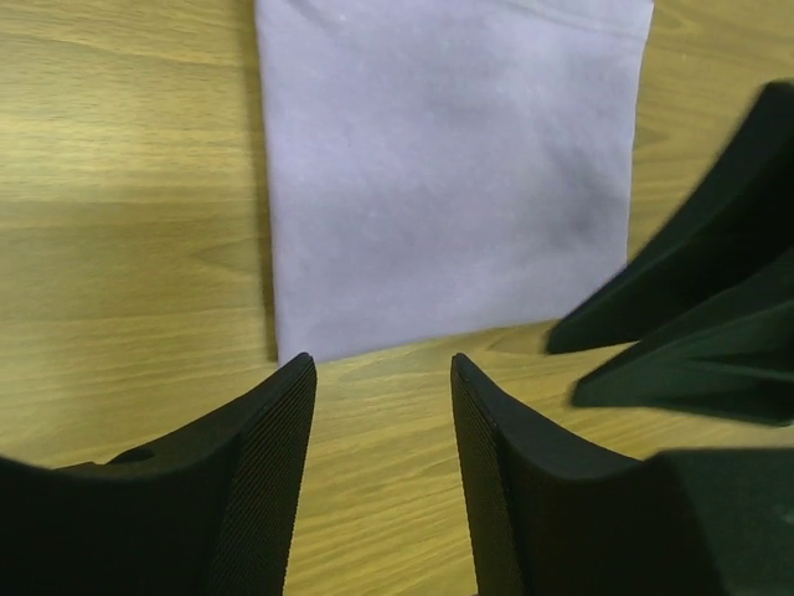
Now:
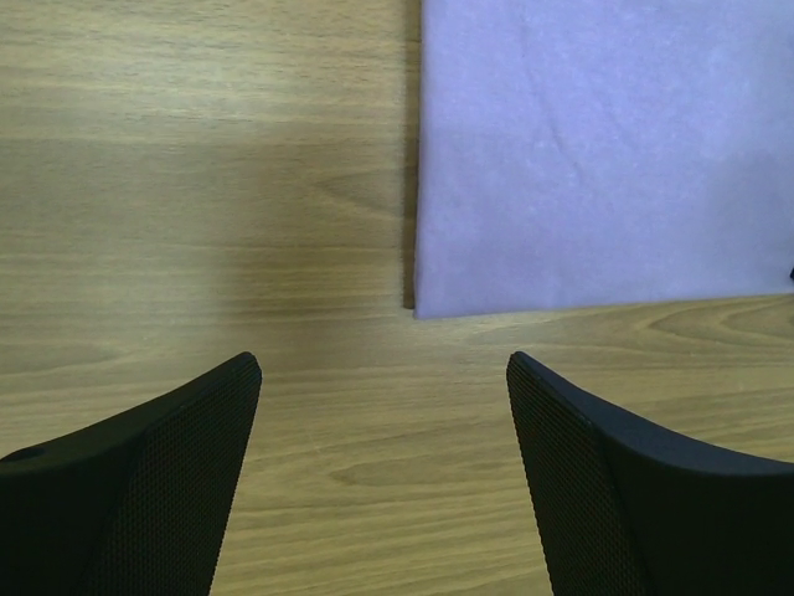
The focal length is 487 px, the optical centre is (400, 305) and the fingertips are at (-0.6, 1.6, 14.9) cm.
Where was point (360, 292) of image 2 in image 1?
[237, 348]
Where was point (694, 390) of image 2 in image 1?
[530, 396]
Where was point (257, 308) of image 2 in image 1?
[139, 373]
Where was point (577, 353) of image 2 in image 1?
[434, 378]
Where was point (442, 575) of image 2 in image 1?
out of view
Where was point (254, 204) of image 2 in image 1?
[132, 277]
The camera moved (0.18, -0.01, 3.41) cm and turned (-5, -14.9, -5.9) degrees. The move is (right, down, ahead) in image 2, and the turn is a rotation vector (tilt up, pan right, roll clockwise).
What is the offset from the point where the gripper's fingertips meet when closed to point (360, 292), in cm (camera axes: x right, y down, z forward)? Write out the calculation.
Match in image 1: (237, 348)
Lens distortion: small
Corrected for the turn = (237, 348) rotated by (5, 14.9, 5.9) degrees = (368, 294)
Shift in x = 368 - 360 = 8 px, too small to triangulate
Depth by eye: about 20.6 cm
Right of the camera = (x - centre x) * depth / focal length = (360 - 400) * 20.6 / 487 = -1.7 cm
Down from the camera = (y - centre y) * depth / focal length = (292 - 305) * 20.6 / 487 = -0.5 cm
Offset = (right, down, depth) - fingertips = (-1.7, -0.5, 20.6) - (-0.6, 1.6, 14.9) = (-1.1, -2.1, 5.7) cm
Between the fingers? no
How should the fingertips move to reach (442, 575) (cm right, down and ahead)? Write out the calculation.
Match in image 1: out of view, so can't triangulate
Depth by eye: about 26.9 cm
Right of the camera: about 2.3 cm
Down from the camera: about 15.1 cm
Offset = (right, down, depth) - fingertips = (2.3, 15.1, 26.9) - (-0.6, 1.6, 14.9) = (2.9, 13.5, 12.0) cm
Between the fingers? no
